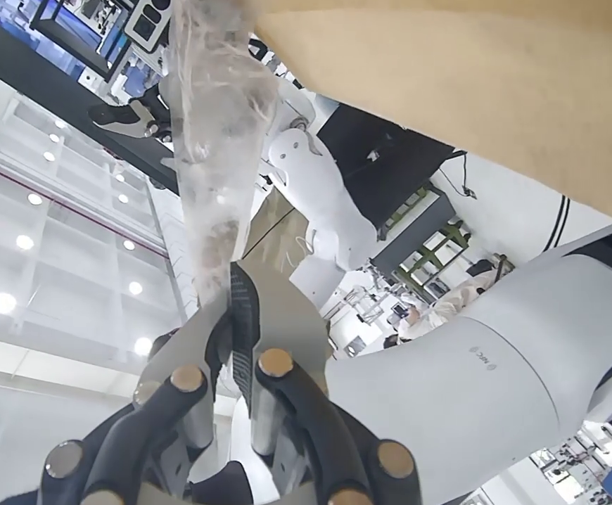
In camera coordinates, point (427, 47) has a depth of 12.3 cm.
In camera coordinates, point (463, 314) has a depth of 54.9 cm.
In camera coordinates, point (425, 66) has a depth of 13.5 cm.
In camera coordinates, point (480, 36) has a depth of 10.0 cm.
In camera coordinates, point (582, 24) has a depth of 7.5 cm.
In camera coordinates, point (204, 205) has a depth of 12.0 cm.
